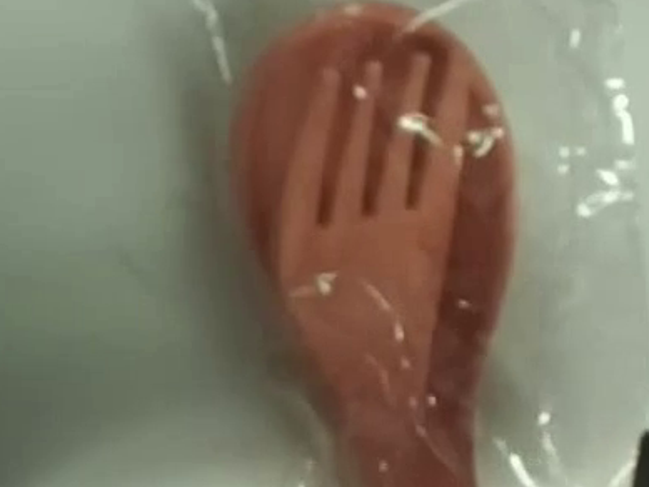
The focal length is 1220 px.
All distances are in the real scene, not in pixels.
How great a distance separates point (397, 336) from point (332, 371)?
10 millimetres

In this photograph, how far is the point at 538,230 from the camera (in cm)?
18.4

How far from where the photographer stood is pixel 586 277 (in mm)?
188

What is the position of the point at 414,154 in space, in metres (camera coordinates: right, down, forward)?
(0.011, -0.012, 0.170)

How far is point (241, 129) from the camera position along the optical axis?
0.169 m

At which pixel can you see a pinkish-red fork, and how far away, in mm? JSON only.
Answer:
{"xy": [367, 259], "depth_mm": 171}

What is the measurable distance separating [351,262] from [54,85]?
0.047 m

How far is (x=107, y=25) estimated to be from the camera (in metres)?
0.162

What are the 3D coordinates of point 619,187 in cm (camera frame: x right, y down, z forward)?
(4.0, -0.8, 18.7)

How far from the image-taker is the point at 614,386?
0.192 metres

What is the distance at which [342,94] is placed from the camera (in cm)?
16.7

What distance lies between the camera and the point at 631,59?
0.184 meters

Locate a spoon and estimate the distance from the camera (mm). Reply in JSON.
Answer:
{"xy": [481, 234], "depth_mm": 176}

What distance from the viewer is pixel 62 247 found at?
0.165 m

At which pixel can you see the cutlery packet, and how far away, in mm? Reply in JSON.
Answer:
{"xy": [417, 367], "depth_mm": 175}

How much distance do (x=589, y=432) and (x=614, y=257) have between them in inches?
1.03

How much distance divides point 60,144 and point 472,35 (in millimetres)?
58
